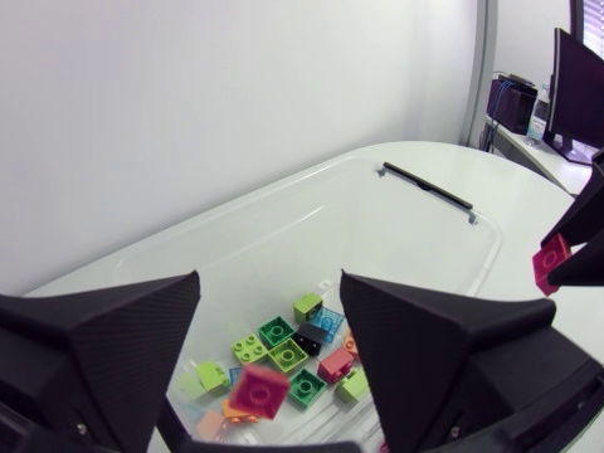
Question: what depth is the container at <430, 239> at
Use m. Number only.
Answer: 0.274

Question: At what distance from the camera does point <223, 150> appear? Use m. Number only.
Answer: 0.495

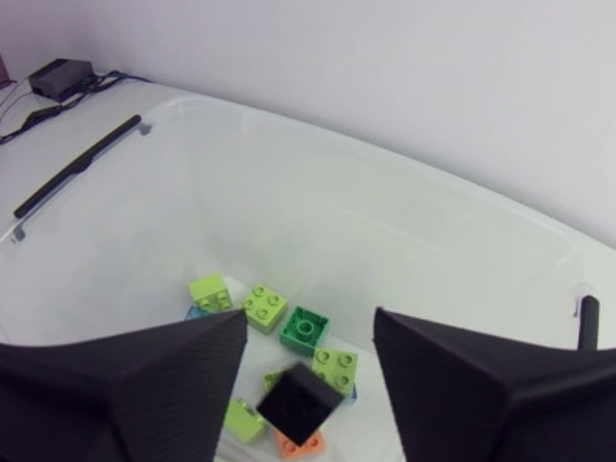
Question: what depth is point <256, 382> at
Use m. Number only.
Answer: 0.271

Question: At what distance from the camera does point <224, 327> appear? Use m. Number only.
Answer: 0.095

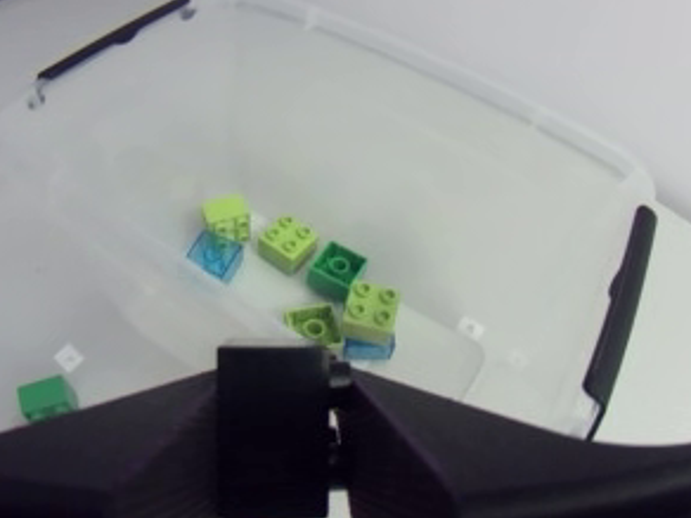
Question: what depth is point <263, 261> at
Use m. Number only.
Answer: 0.396

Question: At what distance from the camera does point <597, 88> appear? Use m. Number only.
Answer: 0.482

